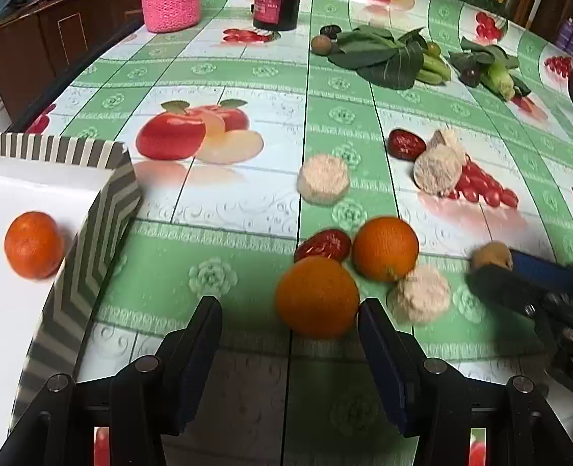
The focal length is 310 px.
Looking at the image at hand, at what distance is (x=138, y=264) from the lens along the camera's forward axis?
144 mm

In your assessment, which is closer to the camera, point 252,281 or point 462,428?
point 462,428

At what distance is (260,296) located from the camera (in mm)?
142

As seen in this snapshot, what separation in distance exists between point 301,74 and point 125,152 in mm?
191

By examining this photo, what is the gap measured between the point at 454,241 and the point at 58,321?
0.667ft

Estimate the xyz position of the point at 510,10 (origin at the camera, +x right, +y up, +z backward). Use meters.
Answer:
(0.974, 0.969, -0.842)

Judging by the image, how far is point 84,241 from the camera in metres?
0.107

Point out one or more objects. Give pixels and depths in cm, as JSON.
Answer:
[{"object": "red date", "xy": [324, 245], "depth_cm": 14.3}, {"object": "dark jar", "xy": [275, 4], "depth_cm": 30.2}]

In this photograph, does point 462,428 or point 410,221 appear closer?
point 462,428

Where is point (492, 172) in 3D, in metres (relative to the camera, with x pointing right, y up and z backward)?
(0.166, 0.049, -0.212)

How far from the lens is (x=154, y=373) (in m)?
0.071

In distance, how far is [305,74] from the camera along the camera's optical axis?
0.263m

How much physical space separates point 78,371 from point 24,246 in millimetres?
62

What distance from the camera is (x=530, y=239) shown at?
0.580 feet

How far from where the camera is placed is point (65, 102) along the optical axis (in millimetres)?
220

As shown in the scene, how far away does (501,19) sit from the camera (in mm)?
356

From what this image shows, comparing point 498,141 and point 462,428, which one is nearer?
point 462,428

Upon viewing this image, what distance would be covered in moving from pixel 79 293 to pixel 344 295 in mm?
106
